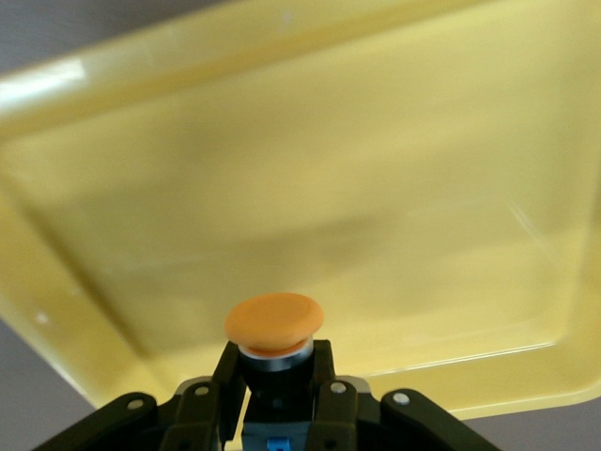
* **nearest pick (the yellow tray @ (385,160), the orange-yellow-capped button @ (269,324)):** orange-yellow-capped button
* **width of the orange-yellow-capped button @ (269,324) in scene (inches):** 1.4
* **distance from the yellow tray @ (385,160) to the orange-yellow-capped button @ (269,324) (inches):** 3.7
